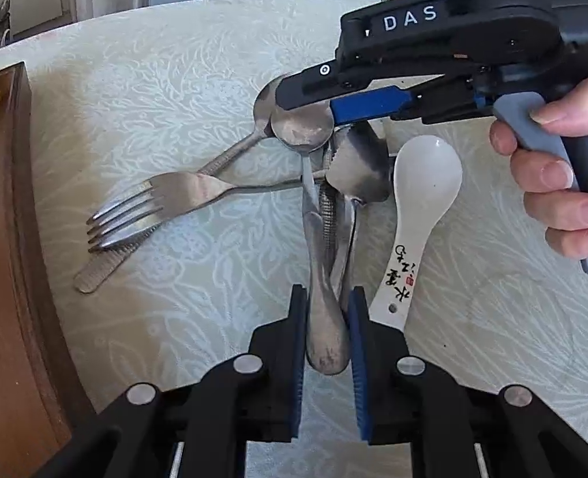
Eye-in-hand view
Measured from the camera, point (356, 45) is 4.3 inches away.
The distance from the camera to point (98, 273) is 5.5 inches.
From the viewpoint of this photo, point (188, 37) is 11.0 inches away.
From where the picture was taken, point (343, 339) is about 4.7 inches away.
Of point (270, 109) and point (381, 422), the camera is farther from point (270, 109).
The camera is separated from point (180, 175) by 6.5 inches.
